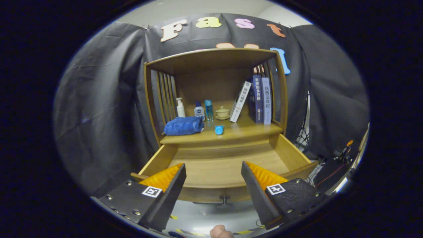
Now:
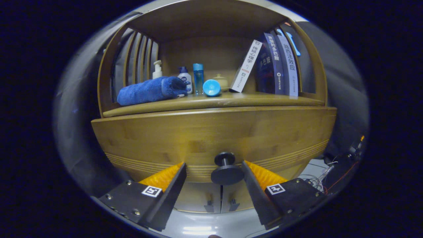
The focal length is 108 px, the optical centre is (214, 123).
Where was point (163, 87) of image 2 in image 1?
[195, 128]
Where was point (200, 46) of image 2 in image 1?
[207, 81]
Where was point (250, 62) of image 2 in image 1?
[242, 102]
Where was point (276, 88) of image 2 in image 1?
[257, 119]
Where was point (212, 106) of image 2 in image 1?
[220, 141]
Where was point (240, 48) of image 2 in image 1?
[236, 81]
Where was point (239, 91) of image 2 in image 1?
[235, 121]
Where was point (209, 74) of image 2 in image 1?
[215, 106]
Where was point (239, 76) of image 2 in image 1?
[234, 112]
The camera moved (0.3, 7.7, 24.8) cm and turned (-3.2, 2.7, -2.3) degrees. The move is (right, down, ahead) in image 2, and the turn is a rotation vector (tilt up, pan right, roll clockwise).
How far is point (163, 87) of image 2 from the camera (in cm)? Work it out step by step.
Match in image 1: (195, 128)
Lens distortion: too large to triangulate
Estimated depth: about 19.6 cm
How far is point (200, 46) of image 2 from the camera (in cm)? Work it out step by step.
Match in image 1: (207, 81)
Lens distortion: too large to triangulate
Estimated depth: about 39.0 cm
